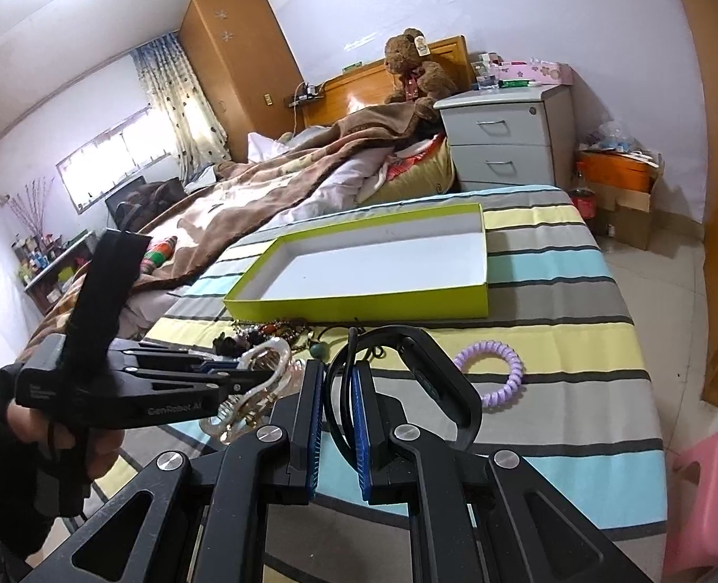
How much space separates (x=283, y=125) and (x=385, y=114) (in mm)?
1260

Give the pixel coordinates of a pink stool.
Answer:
(714, 494)

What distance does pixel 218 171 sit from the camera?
2363 mm

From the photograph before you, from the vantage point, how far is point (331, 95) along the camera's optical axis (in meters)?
1.852

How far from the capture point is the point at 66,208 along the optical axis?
1.826m

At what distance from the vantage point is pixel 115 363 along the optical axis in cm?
14.2

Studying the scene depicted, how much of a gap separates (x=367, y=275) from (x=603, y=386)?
0.252 m

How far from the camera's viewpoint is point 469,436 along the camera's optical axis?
0.104 meters

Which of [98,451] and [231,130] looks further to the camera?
[231,130]

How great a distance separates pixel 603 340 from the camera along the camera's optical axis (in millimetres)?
180

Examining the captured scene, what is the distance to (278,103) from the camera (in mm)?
2033

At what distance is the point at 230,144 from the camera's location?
248.0cm

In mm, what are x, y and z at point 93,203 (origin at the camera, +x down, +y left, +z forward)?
(-761, 2257, 1991)

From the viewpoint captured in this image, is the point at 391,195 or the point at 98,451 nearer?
the point at 98,451

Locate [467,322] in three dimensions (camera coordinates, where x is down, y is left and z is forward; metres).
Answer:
(0.025, -0.086, 0.246)

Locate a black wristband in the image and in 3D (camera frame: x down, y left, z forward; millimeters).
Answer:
(447, 384), at (34, -33, 113)

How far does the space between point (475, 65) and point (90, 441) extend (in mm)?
1546

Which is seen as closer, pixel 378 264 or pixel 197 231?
pixel 378 264

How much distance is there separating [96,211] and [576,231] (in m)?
3.081
